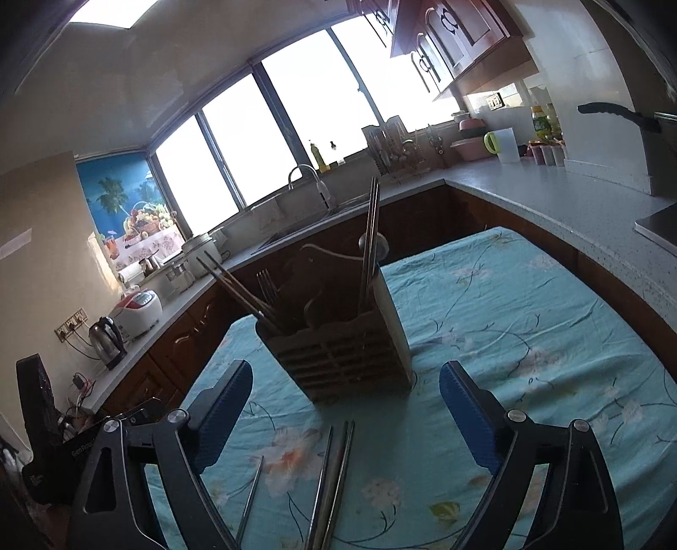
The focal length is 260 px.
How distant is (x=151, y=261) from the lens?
5.137 ft

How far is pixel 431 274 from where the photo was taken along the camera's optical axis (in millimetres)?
486

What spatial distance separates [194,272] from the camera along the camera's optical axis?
1.735m

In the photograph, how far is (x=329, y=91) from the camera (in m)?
1.528

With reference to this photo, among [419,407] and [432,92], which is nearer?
[419,407]

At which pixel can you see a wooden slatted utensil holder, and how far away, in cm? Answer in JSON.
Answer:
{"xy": [339, 351], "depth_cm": 27.6}

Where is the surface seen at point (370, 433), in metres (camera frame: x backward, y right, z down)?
(-0.252, 0.028, 0.156)

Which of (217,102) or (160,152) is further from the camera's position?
(160,152)

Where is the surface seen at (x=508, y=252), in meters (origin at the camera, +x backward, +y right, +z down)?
(-0.425, 0.315, -0.072)

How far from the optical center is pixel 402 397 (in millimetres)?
278

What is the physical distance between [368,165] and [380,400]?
63.85 inches

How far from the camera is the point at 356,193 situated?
1.680 m

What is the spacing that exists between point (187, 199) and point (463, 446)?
2.615 m

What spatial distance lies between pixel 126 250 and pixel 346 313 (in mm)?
2044

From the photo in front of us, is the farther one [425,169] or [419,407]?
[425,169]

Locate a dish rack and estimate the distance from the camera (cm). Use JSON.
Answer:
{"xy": [394, 147], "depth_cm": 136.2}

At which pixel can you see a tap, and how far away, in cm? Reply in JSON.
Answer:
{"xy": [323, 194], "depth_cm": 159.6}

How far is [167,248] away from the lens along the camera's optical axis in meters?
1.888

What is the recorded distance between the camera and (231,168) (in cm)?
188.2

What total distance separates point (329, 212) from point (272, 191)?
0.665 m
